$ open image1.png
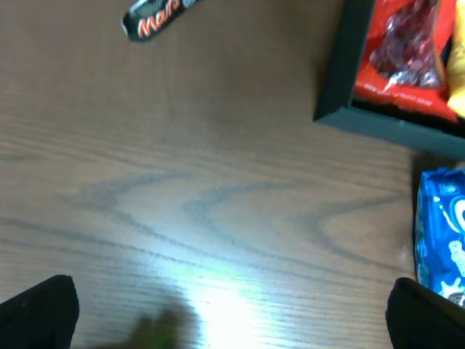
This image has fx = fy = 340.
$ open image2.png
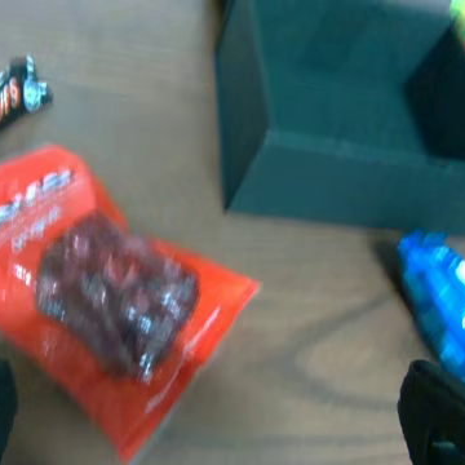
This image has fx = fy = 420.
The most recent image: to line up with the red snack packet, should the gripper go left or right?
left
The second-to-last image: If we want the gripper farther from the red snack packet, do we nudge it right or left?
left
